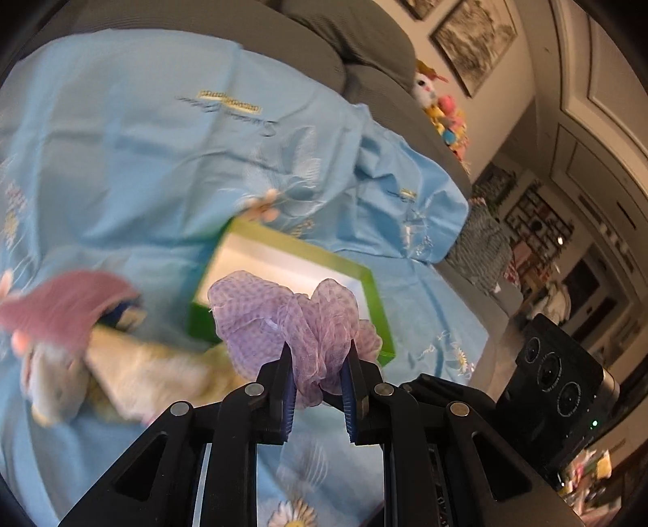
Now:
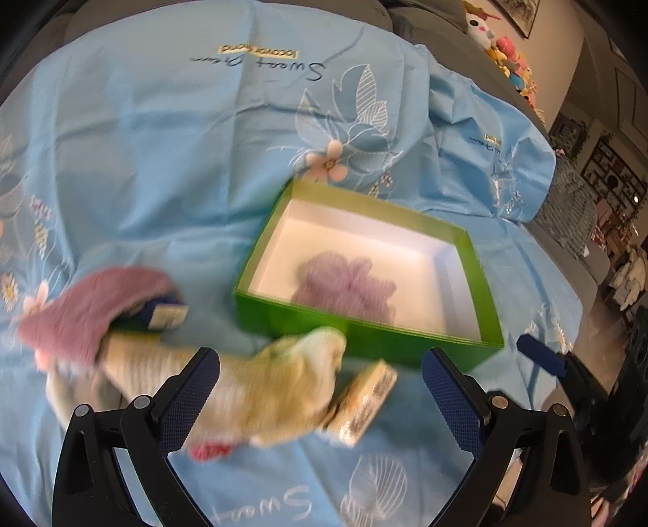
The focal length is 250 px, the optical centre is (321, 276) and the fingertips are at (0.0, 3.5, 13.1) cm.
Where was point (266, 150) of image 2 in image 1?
[218, 190]
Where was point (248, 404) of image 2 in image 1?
[200, 392]
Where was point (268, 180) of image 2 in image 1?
[215, 215]
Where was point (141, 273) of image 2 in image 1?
[110, 278]
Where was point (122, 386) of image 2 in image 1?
[100, 372]
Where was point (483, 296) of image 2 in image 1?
[379, 320]
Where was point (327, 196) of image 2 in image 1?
[258, 233]
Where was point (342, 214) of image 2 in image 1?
[269, 250]
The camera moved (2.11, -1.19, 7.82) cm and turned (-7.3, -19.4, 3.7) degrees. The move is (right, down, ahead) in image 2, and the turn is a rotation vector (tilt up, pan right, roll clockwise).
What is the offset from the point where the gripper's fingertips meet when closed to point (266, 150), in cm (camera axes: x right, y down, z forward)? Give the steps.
Match in image 1: (218, 190)
Lens distortion: too large to triangulate
Estimated depth ≈ 27.9 cm
Right of the camera ≈ -6.9 cm
Down from the camera ≈ -15.8 cm
From the fingertips = (right, down, depth) - fingertips = (-6.9, -15.8, 27.9) - (0.0, 3.5, 13.1) = (-6.9, -19.3, 14.8) cm
Is that point where the fingertips would close? no
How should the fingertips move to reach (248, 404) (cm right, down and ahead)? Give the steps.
Match in image 1: (200, 392)
Lens distortion: significant, but it mostly cancels in the depth
Corrected for the turn = (200, 392) rotated by (7.3, 19.4, -3.7) degrees = (302, 351)
Disparity in x = 302 - 248 = 54 px
Pixels from centre = 302 - 321 = -19 px
Depth = (focal length × move right - pixels from centre × move ahead) / disparity = (250 × 2.11 - (-19) × 7.82) / 54 = (527.5 - (-148.58)) / 54 = 676.08 / 54 = 12.5 cm
Right of the camera ≈ -4.2 cm
Down from the camera ≈ 7.3 cm
From the fingertips = (right, down, depth) - fingertips = (-4.2, 7.3, 12.5) - (0.0, 3.5, 13.1) = (-4.2, 3.8, -0.6) cm
Is that point where the fingertips would close? no
